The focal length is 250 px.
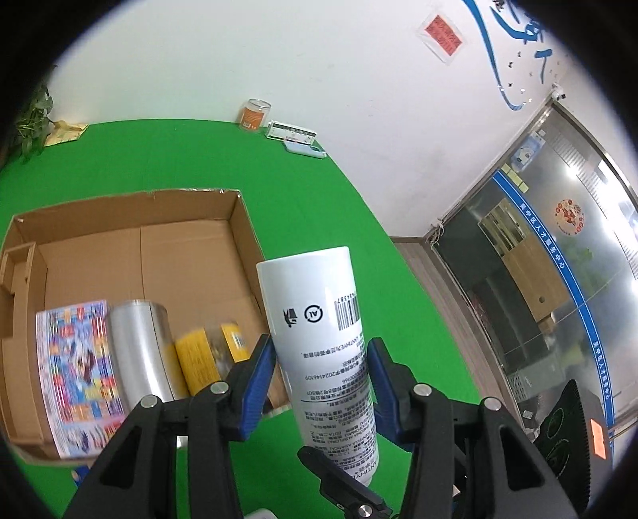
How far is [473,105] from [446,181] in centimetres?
75.2

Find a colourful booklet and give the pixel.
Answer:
(76,379)

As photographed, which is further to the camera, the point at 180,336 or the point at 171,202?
the point at 171,202

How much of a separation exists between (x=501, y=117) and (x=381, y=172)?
1162 mm

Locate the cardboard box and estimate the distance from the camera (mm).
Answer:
(243,224), 400 mm

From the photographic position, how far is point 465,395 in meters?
0.484

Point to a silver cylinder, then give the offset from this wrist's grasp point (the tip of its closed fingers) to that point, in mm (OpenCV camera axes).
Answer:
(140, 351), offset (-184, 44, 62)

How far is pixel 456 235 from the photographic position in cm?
230.7

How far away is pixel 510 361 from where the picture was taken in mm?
1873

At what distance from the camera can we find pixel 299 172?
0.703 metres

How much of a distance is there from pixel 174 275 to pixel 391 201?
163.4 centimetres

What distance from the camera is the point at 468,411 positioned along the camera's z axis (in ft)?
0.211

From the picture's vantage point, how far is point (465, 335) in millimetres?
2078

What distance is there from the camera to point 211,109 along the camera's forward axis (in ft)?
2.194

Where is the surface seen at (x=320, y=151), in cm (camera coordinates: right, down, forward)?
(0.0, -46.4, 85.1)

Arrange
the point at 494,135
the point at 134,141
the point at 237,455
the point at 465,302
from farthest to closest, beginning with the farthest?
the point at 465,302
the point at 494,135
the point at 134,141
the point at 237,455

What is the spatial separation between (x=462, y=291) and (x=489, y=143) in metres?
1.539

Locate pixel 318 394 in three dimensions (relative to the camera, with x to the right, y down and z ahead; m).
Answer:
(-0.001, 0.053, 0.100)

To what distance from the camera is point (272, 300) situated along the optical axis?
101 mm

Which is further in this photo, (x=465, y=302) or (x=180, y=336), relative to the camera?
(x=465, y=302)
